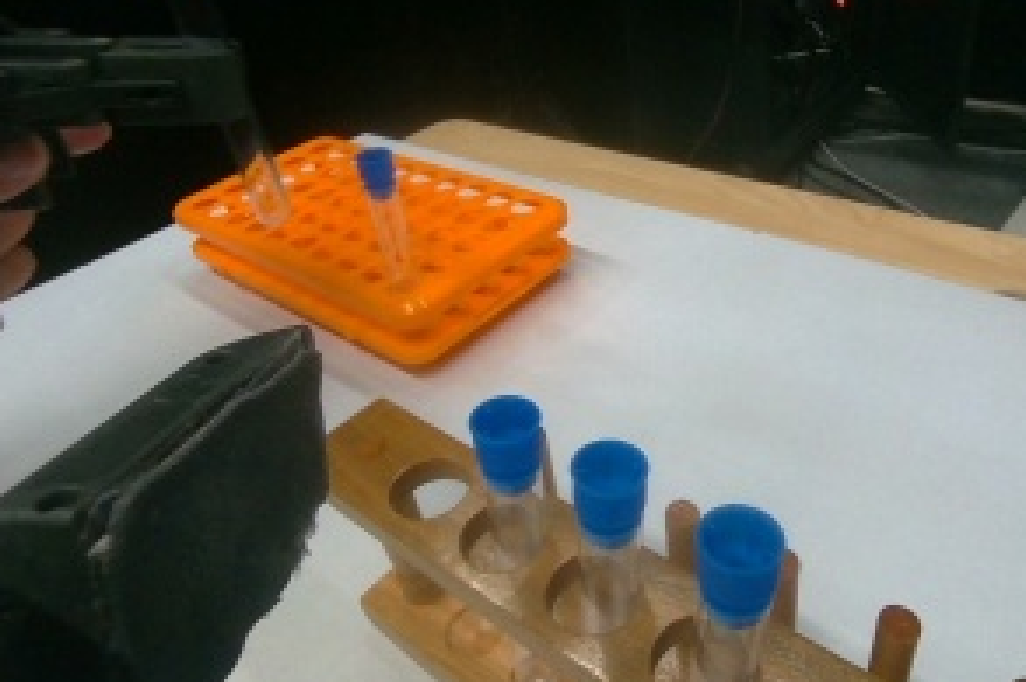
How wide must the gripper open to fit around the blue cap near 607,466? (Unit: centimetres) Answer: 1.4
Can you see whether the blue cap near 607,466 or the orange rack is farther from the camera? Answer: orange rack
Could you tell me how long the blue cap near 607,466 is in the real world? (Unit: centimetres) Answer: 2.2
